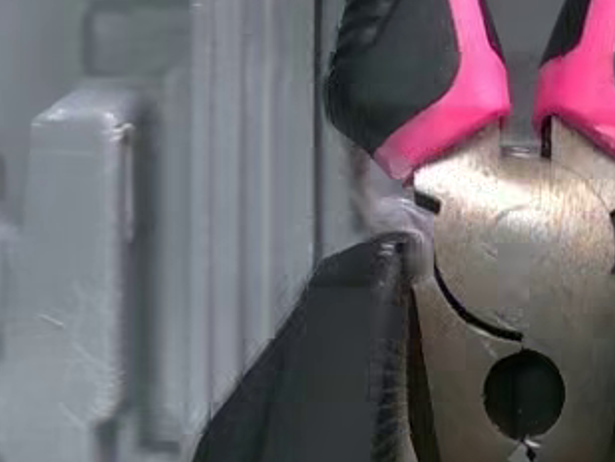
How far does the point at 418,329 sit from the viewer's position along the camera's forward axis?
90 mm

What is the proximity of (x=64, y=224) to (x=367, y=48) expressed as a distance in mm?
61

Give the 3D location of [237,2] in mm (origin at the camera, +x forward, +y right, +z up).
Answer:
(119, -10, 34)

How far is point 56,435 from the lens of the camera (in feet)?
0.426

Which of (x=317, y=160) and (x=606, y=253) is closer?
(x=606, y=253)

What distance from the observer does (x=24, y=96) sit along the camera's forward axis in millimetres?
142

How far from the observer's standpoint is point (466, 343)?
89mm

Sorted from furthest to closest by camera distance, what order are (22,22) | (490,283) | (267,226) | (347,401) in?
(22,22) > (267,226) > (490,283) > (347,401)

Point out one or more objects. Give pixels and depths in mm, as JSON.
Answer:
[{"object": "pliers", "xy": [524, 321], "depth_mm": 87}]

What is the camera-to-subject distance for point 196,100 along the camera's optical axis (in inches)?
4.73

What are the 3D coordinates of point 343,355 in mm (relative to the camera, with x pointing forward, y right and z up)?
(71, 3, -11)

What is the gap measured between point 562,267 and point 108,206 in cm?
7.2

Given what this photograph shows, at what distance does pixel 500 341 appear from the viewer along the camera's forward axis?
0.088 metres

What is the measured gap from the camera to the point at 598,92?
86mm

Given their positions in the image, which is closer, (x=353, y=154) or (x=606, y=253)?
(x=606, y=253)

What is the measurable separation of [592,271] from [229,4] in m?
0.067

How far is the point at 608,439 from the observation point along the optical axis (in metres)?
0.085

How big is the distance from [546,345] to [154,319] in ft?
0.217
